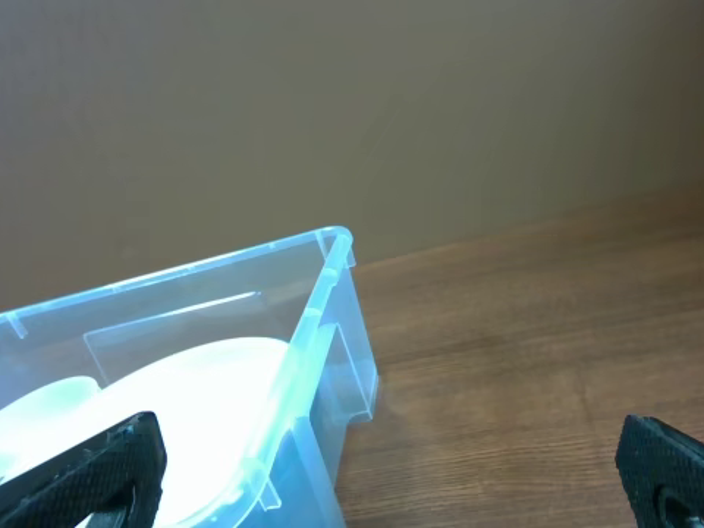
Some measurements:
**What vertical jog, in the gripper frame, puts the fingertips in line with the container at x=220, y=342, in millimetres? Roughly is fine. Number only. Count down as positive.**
157

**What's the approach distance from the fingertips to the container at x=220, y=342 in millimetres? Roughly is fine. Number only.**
263

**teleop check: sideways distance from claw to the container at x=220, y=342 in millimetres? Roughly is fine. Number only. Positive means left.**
156

